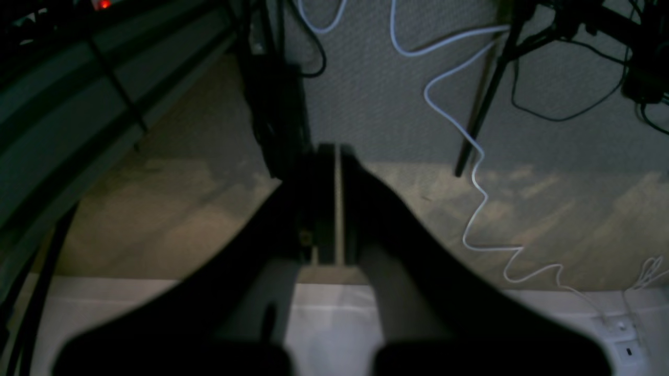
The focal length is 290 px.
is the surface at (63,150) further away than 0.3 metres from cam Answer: no
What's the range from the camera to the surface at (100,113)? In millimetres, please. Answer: about 160 millimetres
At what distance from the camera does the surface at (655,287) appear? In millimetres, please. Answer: about 1113 millimetres
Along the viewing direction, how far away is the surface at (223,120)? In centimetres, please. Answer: about 61.9 centimetres
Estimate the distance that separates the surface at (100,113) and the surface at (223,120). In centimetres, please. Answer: about 48.4 centimetres
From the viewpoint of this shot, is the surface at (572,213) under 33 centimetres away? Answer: no
